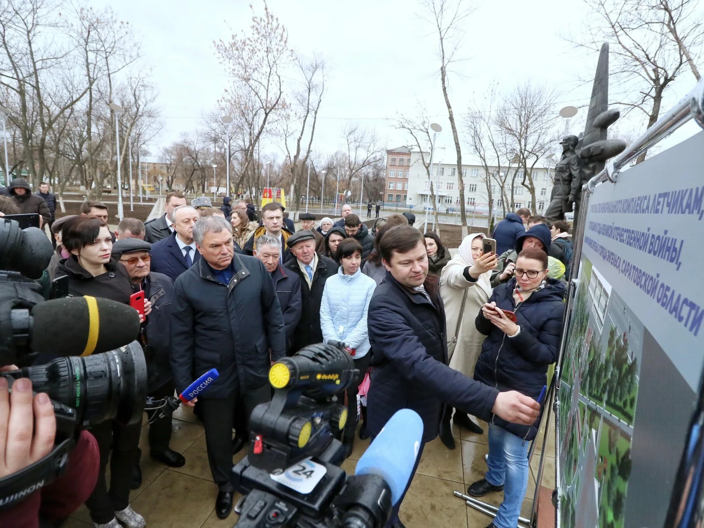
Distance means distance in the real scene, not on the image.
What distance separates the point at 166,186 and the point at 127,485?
7236 cm

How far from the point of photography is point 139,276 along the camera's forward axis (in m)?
2.97

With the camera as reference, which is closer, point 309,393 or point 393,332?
point 309,393

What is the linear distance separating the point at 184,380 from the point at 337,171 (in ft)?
183

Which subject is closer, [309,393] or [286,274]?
[309,393]

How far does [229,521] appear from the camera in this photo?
2872 mm

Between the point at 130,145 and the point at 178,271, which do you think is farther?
the point at 130,145

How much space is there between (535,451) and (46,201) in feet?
44.8

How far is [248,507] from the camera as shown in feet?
2.88

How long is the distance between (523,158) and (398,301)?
911 inches

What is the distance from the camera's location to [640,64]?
10795mm

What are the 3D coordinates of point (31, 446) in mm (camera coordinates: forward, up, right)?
(874, -410, -720)

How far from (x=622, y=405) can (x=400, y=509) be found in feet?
8.39

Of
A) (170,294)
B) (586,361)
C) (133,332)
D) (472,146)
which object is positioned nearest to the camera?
(133,332)

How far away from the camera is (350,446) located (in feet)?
11.5

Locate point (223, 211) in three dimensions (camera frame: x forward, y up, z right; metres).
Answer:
(10.77, 1.46, -3.57)

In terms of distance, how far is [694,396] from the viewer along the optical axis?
0.58 m

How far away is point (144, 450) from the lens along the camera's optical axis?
142 inches

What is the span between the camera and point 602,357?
1305 mm

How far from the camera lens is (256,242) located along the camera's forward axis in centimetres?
404

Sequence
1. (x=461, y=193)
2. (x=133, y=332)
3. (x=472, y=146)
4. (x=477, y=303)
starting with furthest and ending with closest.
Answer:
(x=472, y=146) > (x=461, y=193) > (x=477, y=303) > (x=133, y=332)

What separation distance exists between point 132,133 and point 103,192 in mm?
11886

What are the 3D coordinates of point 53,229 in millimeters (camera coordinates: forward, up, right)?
(3129, 281, -2401)
